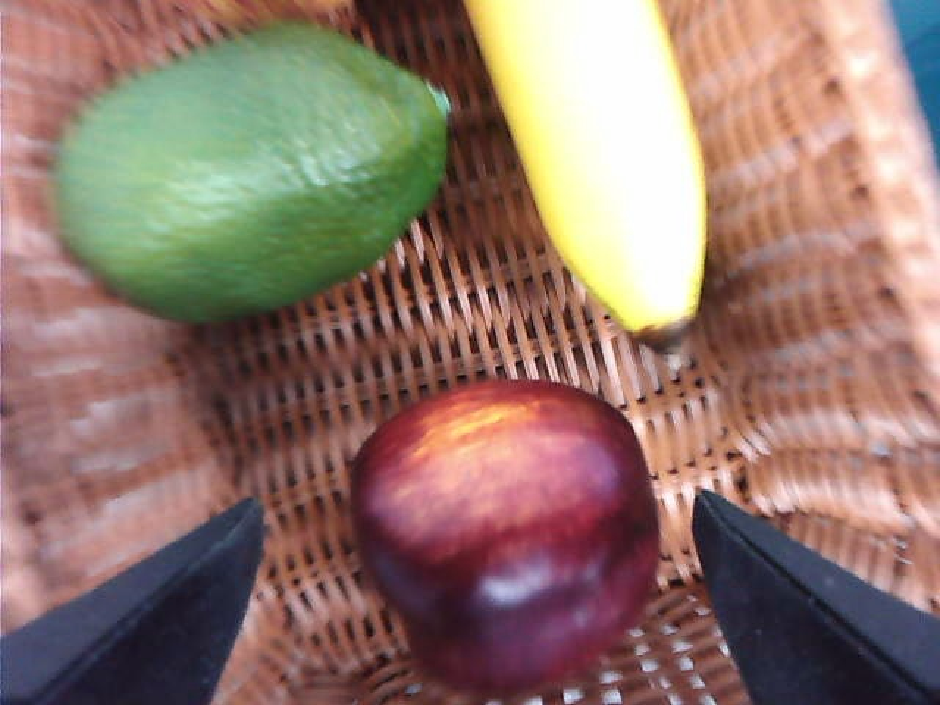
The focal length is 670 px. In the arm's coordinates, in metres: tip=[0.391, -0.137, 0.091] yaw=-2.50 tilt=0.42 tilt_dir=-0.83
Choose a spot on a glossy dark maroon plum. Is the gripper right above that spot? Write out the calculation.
Glossy dark maroon plum: pixel (507, 533)
Spot straight below the gripper: (486, 512)
Gap right in the picture ≈ 0.003 m
Gap up in the picture ≈ -0.004 m
Picture right, in the arm's axes = (cos(yaw), sin(yaw)) = (cos(-2.50), sin(-2.50)) = (-0.801, -0.598)
Picture up, in the arm's axes = (-sin(yaw), cos(yaw)) = (0.598, -0.801)
Move = gap right · picture right + gap up · picture up = 0.003 · (-0.801, -0.598) + (-0.004) · (0.598, -0.801) = (-0.005, 0.001) m
Goal = tip + move = (0.391, -0.137) + (-0.005, 0.001) = (0.386, -0.136) m
Distance to move = √((-0.005)² + 0.001²) = 0.005 m
Lined up (within 0.02 m)? 0.005 < 0.02, so yes
